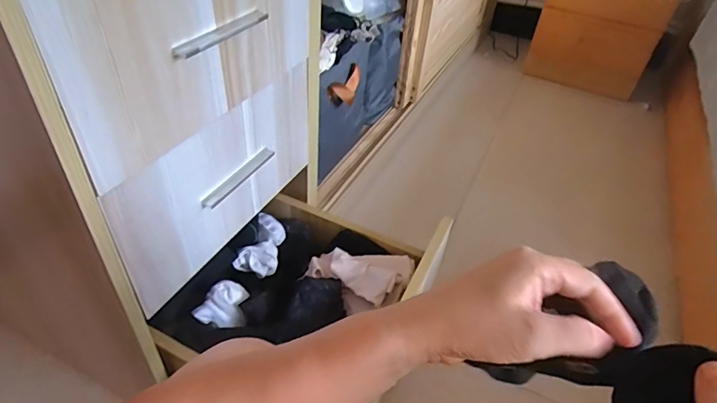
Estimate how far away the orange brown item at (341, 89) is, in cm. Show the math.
Opposite edges: (329, 99), (359, 70)
Physical size ≈ 8.6 cm
Size in the image = √((359 - 329)² + (99 - 70)²) = 42 px
Focal length ≈ 450 px
Distance = focal length · physical size / size in the image = 450 · 8.6 / 42 = 92.1 cm
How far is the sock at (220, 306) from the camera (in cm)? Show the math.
Opposite edges: (191, 313), (243, 313)
Physical size ≈ 7.3 cm
Size in the image = 243 - 191 = 52 px
Distance = focal length · physical size / size in the image = 450 · 7.3 / 52 = 63.2 cm
